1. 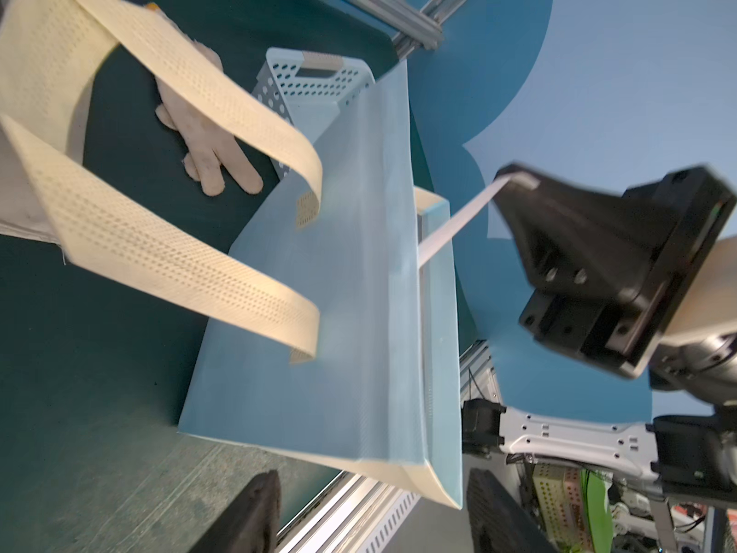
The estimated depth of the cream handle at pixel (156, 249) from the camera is 10.8 cm.
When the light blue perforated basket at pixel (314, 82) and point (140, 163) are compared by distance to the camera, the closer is point (140, 163).
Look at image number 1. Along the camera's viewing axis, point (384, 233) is 14.6 cm out.
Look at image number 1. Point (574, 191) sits 15.2 cm from the camera.
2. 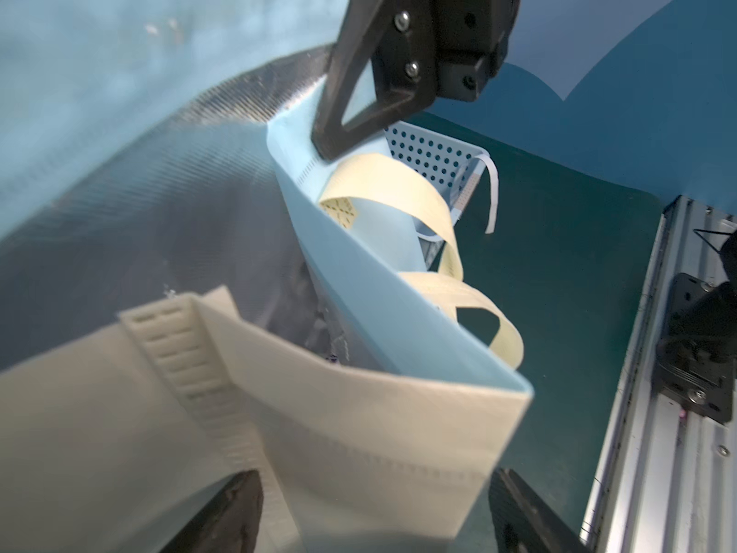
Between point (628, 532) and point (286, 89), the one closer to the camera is point (286, 89).
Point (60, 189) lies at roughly 6.6 cm from the camera.
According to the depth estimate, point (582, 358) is 33.6 cm from the camera.
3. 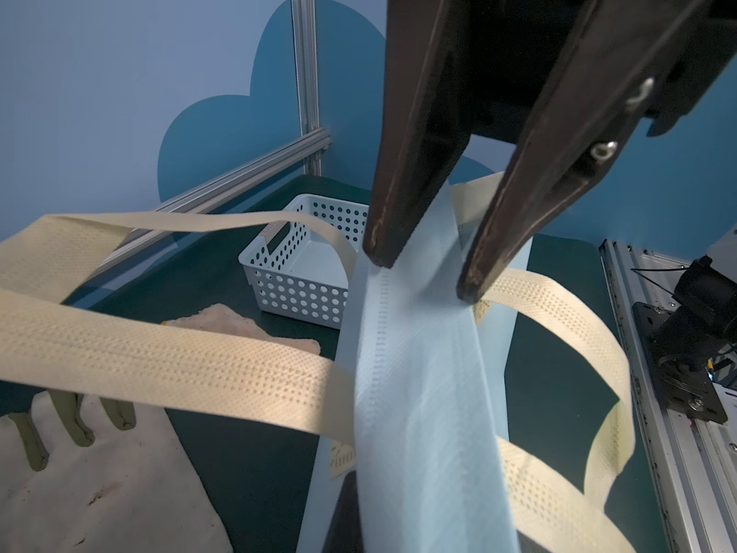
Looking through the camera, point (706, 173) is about 54.6 cm away.
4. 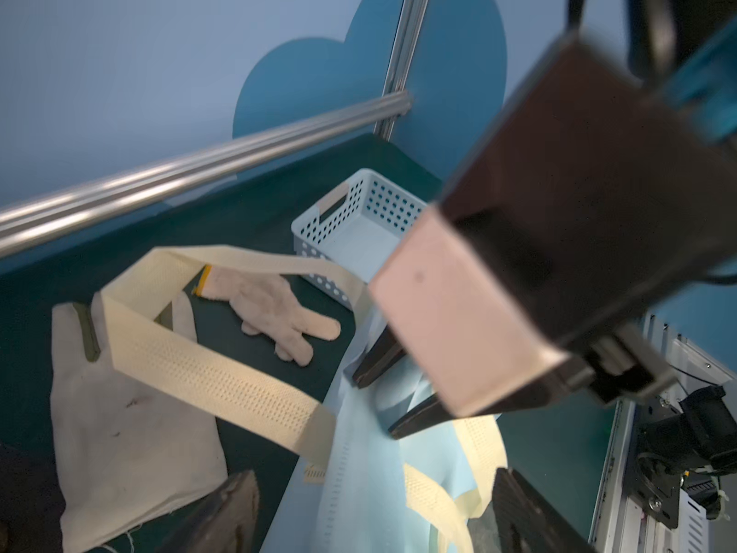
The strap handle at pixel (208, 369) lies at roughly 14.8 cm from the camera.
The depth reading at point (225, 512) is 7.5 cm.
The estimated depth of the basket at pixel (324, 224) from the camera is 48.6 cm.
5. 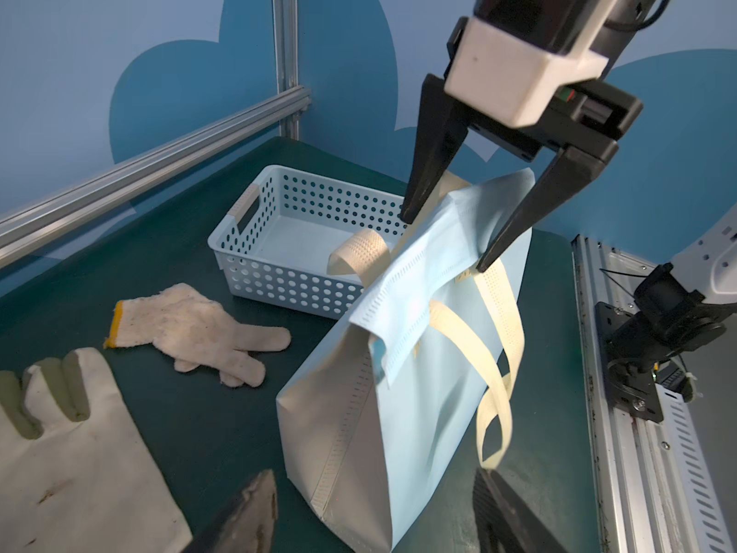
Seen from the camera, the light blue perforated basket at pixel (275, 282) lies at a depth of 38.0 cm.
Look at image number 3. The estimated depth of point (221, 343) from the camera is 8.3 cm.
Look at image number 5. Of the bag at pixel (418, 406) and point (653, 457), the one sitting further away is point (653, 457).
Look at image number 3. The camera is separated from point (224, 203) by 58.6 cm.
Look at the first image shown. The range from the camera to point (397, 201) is 14.8 cm.
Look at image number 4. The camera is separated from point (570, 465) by 39.7 cm.
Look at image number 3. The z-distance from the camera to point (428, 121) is 9.6 cm.
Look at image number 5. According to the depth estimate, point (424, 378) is 18.9 cm from the camera.
